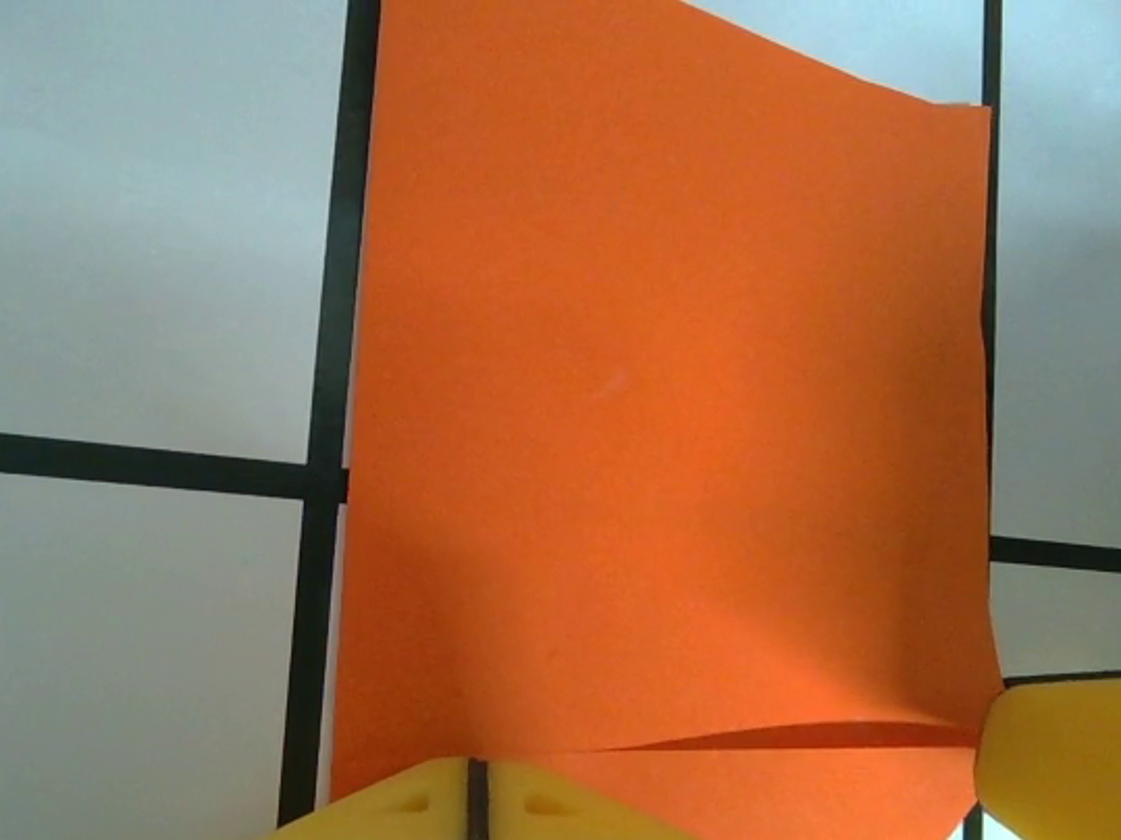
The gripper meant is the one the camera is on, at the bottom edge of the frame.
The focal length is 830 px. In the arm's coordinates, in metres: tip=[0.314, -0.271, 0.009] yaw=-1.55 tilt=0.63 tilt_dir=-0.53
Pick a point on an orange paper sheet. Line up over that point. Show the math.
Orange paper sheet: pixel (670, 458)
Going straight down, the gripper lands at: (470, 796)
Error right in the image ≈ 0.027 m
Error up in the image ≈ 0.041 m
Image right, in the arm's axes = (cos(yaw), sin(yaw)) = (cos(-1.55), sin(-1.55)) = (0.021, -1.000)
Image up, in the arm's axes = (-sin(yaw), cos(yaw)) = (1.000, 0.021)
Move = error right · image right + error up · image up = 0.027 · (0.021, -1.000) + 0.041 · (1.000, 0.021) = (0.042, -0.026) m
Goal = tip + move = (0.314, -0.271) + (0.042, -0.026) = (0.356, -0.297) m
Distance to move = √(0.042² + (-0.026)²) = 0.049 m
Lined up before moving (within 0.02 m)? 0.049 ≥ 0.02, so no
